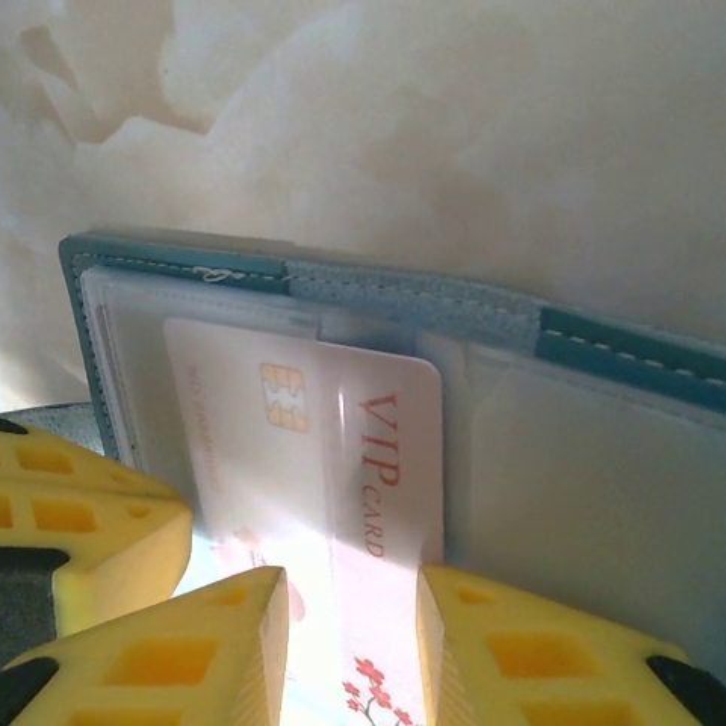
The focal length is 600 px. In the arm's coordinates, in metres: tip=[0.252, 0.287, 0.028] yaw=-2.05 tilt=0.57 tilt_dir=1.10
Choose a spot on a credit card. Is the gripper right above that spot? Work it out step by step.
Credit card: pixel (319, 439)
Spot straight below the gripper: (380, 561)
Offset right in the picture ≈ -0.012 m
Offset up in the picture ≈ 0.021 m
Picture right, in the arm's axes = (cos(yaw), sin(yaw)) = (cos(-2.05), sin(-2.05)) = (-0.461, -0.887)
Picture up, in the arm's axes = (-sin(yaw), cos(yaw)) = (0.887, -0.461)
Move = offset right × picture right + offset up × picture up = -0.012 × (-0.461, -0.887) + 0.021 × (0.887, -0.461) = (0.024, 0.001) m
Goal = tip + move = (0.252, 0.287) + (0.024, 0.001) = (0.276, 0.288) m
Distance to move = √(0.024² + 0.001²) = 0.024 m
Lined up (within 0.02 m)? 0.024 ≥ 0.02, so no
